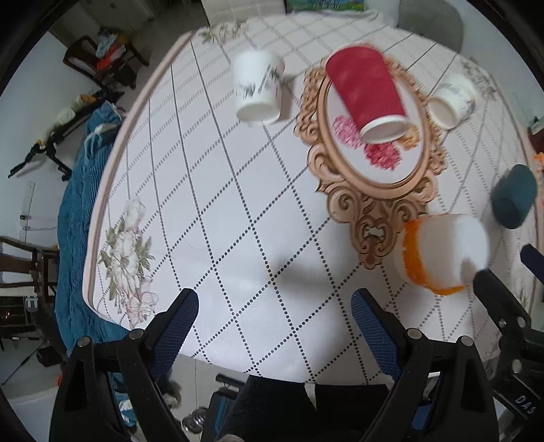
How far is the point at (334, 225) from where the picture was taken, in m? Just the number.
0.22
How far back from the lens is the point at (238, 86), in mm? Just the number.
216
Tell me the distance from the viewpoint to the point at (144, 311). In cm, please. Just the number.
24
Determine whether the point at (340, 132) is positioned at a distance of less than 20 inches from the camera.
yes
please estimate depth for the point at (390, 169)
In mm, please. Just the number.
223
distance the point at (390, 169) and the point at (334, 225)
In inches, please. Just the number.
4
